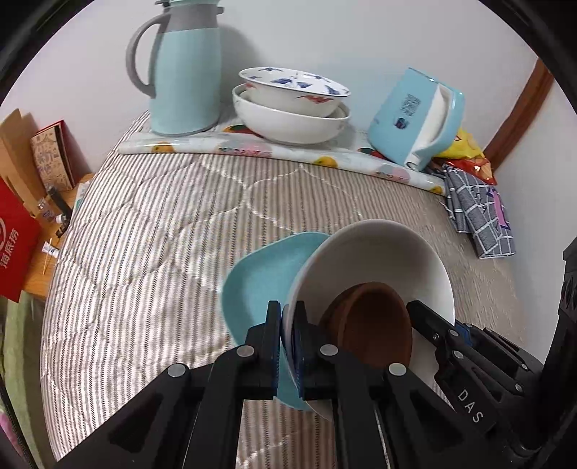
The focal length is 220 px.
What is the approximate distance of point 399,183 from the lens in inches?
13.87

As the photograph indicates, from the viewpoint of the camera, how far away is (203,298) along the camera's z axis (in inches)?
7.74

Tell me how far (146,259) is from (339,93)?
38.2cm

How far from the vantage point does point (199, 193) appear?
9.98 inches

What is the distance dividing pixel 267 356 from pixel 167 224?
0.208m

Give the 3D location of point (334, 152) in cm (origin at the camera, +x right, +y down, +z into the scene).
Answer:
(7.8, -15.2, 31.5)

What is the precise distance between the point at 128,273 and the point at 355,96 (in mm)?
518

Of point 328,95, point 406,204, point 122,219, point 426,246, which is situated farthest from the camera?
point 406,204

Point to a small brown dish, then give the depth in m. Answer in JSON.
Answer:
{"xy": [375, 321], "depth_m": 0.130}

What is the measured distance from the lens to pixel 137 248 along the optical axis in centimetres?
20.4

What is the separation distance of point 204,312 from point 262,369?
0.451ft

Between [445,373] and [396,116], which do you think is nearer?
[445,373]

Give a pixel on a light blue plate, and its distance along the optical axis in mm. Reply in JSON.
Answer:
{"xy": [263, 274], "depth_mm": 197}

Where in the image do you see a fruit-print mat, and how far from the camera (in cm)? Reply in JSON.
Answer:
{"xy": [252, 150], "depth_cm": 28.9}

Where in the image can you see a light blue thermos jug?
[184,69]

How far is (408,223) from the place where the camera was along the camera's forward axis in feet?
1.005

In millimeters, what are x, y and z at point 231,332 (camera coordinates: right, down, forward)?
(-37, 56, 144)

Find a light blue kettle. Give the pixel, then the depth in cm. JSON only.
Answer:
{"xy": [418, 119], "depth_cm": 28.5}

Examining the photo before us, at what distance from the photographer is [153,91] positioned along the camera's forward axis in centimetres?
22.3

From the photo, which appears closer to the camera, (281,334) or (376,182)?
(281,334)

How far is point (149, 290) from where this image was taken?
187mm

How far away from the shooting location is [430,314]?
4.87 inches
